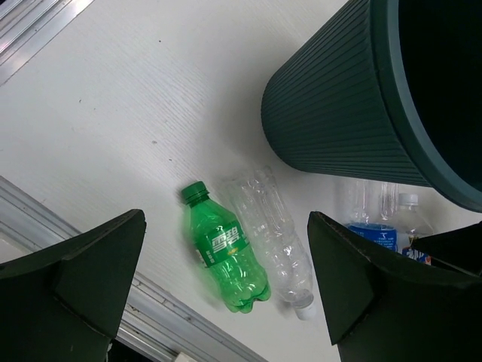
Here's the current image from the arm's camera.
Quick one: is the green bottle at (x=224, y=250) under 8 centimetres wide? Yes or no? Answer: yes
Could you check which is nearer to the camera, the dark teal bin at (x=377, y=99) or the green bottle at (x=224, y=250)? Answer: Should be the dark teal bin.
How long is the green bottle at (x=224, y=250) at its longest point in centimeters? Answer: I'd put the green bottle at (x=224, y=250) at 15.5 centimetres.
